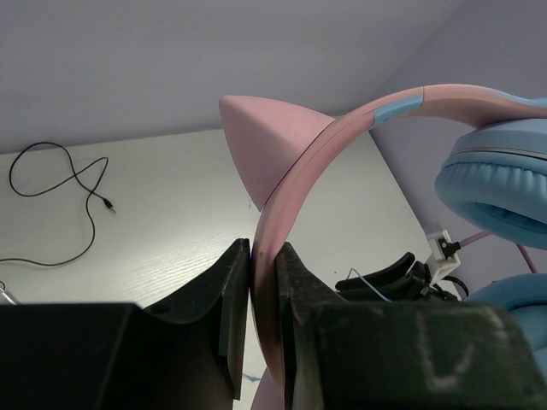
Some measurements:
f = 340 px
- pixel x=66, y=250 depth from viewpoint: 51 cm
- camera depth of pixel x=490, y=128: 14 cm
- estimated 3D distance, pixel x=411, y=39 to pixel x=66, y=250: 81 cm
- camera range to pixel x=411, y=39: 75 cm
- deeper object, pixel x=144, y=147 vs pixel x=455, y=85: pixel x=144, y=147
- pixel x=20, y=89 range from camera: 45 cm
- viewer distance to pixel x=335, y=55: 69 cm
